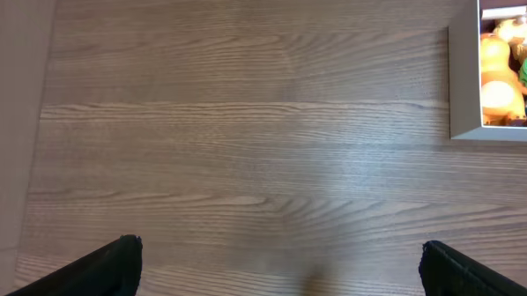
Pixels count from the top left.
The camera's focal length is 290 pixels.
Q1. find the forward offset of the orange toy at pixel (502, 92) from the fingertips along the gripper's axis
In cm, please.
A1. Estimated 30.3 cm.

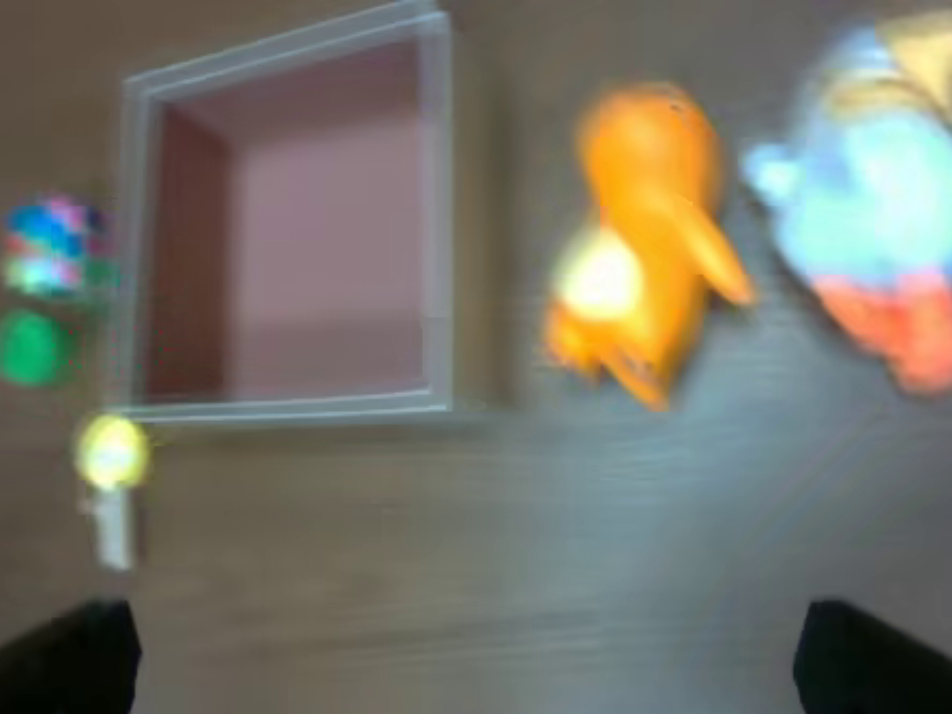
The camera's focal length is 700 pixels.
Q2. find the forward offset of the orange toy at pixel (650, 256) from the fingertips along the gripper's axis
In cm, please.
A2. Estimated 22.8 cm.

